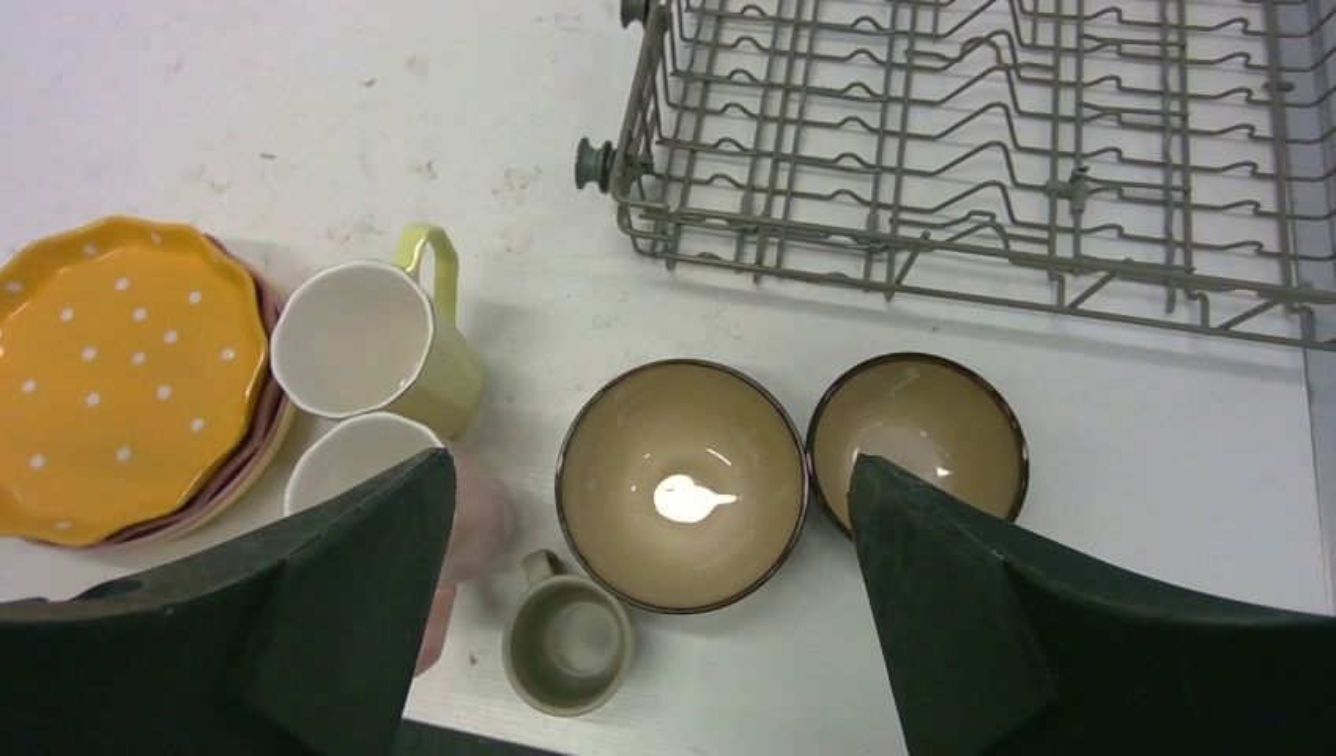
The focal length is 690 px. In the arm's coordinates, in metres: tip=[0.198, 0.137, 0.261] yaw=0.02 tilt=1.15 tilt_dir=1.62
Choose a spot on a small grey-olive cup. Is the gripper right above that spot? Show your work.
Small grey-olive cup: pixel (567, 644)
Where the gripper would land: (683, 531)
Error right in the image: about -0.066 m
Error up in the image: about -0.063 m
Image right, in the arm's axes = (cos(yaw), sin(yaw)) = (cos(0.02), sin(0.02)) = (1.000, 0.020)
Image up, in the arm's axes = (-sin(yaw), cos(yaw)) = (-0.020, 1.000)
Move = error right * image right + error up * image up = -0.066 * (1.000, 0.020) + (-0.063) * (-0.020, 1.000) = (-0.065, -0.064) m
Goal = tip + move = (0.198, 0.137) + (-0.065, -0.064) = (0.133, 0.073) m
Length of the move = sqrt((-0.065)^2 + (-0.064)^2) = 0.091 m
Lined up (within 0.02 m)? 0.091 >= 0.02, so no
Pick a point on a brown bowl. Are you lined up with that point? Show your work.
Brown bowl: pixel (684, 463)
Where the gripper would land: (683, 531)
Error right in the image: about 0.001 m
Error up in the image: about 0.039 m
Image right, in the arm's axes = (cos(yaw), sin(yaw)) = (cos(0.02), sin(0.02)) = (1.000, 0.020)
Image up, in the arm's axes = (-sin(yaw), cos(yaw)) = (-0.020, 1.000)
Move = error right * image right + error up * image up = 0.001 * (1.000, 0.020) + 0.039 * (-0.020, 1.000) = (0.000, 0.039) m
Goal = tip + move = (0.198, 0.137) + (0.000, 0.039) = (0.198, 0.176) m
Length of the move = sqrt(0.000^2 + 0.039^2) = 0.039 m
Lined up (within 0.02 m)? 0.039 >= 0.02, so no
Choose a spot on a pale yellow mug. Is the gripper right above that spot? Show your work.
Pale yellow mug: pixel (369, 347)
Where the gripper would land: (683, 531)
Error right in the image: about -0.164 m
Error up in the image: about 0.092 m
Image right, in the arm's axes = (cos(yaw), sin(yaw)) = (cos(0.02), sin(0.02)) = (1.000, 0.020)
Image up, in the arm's axes = (-sin(yaw), cos(yaw)) = (-0.020, 1.000)
Move = error right * image right + error up * image up = -0.164 * (1.000, 0.020) + 0.092 * (-0.020, 1.000) = (-0.166, 0.089) m
Goal = tip + move = (0.198, 0.137) + (-0.166, 0.089) = (0.032, 0.226) m
Length of the move = sqrt((-0.166)^2 + 0.089^2) = 0.188 m
Lined up (within 0.02 m)? 0.188 >= 0.02, so no
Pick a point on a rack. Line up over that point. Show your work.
Rack: pixel (1050, 156)
Where the gripper would land: (683, 531)
Error right in the image: about 0.251 m
Error up in the image: about 0.248 m
Image right, in the arm's axes = (cos(yaw), sin(yaw)) = (cos(0.02), sin(0.02)) = (1.000, 0.020)
Image up, in the arm's axes = (-sin(yaw), cos(yaw)) = (-0.020, 1.000)
Move = error right * image right + error up * image up = 0.251 * (1.000, 0.020) + 0.248 * (-0.020, 1.000) = (0.246, 0.253) m
Goal = tip + move = (0.198, 0.137) + (0.246, 0.253) = (0.444, 0.390) m
Length of the move = sqrt(0.246^2 + 0.253^2) = 0.353 m
Already lined up (within 0.02 m)? 0.353 >= 0.02, so no
